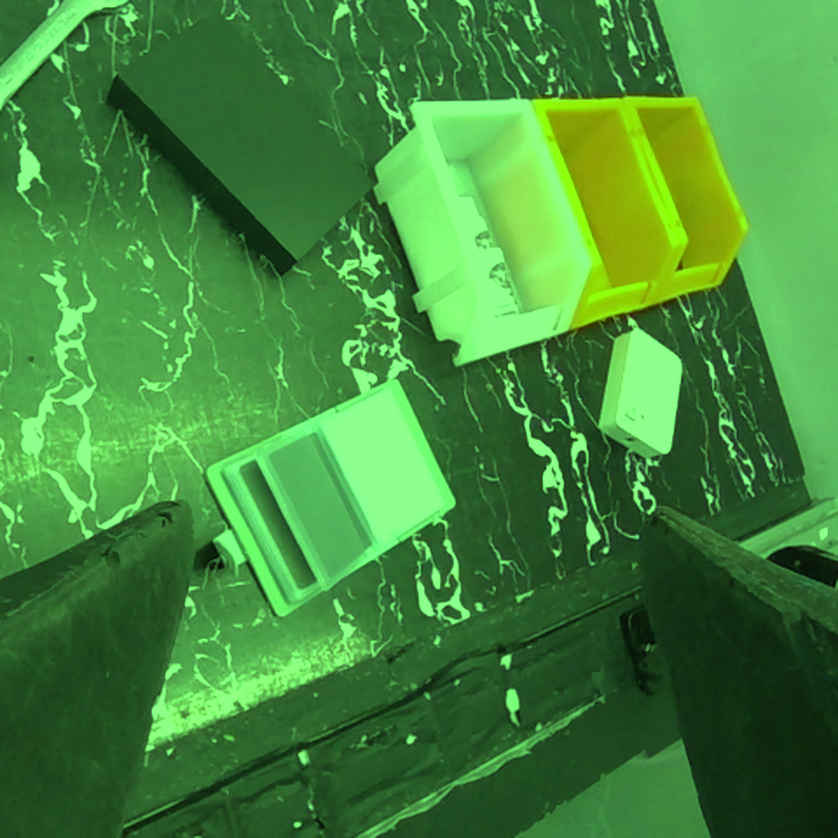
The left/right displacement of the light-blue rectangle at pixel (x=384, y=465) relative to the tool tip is 1.0 in to the left.
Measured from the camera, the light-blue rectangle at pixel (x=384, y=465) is 20.8 in away.
